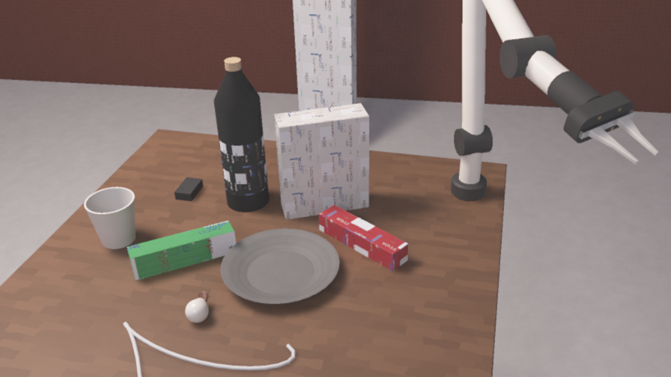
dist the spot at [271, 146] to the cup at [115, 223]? The distance of the spot at [271, 146] from the cup at [115, 223] is about 0.47 metres.
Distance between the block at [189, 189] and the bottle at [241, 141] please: Measured point to point, the block at [189, 189] and the bottle at [241, 141] are 0.21 metres apart.
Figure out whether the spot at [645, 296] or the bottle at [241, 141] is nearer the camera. In this photo, of the bottle at [241, 141] and the spot at [645, 296], the one closer to the camera is the bottle at [241, 141].
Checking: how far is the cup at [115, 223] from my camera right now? By my estimate, the cup at [115, 223] is 1.24 metres from the camera.
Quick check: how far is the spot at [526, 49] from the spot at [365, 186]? A string stretched from the spot at [526, 49] to the spot at [365, 186] would measure 0.50 metres.
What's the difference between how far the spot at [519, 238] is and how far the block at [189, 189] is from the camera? How much farther the spot at [519, 238] is than the block at [189, 189] from the camera: 1.40 metres.
